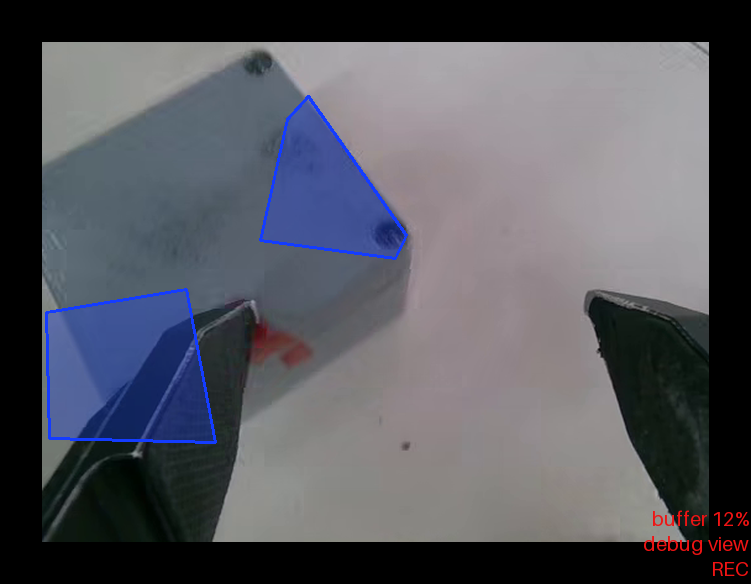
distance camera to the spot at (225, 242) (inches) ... 4.5
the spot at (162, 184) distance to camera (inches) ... 4.7
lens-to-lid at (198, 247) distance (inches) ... 4.5
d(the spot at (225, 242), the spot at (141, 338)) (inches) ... 1.1
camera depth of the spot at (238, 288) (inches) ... 4.4
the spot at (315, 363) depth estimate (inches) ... 5.6
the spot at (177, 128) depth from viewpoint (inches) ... 5.0
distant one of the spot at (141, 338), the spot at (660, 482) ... spot at (141, 338)
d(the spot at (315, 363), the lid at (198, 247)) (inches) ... 1.9
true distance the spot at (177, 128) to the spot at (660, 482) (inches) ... 5.2
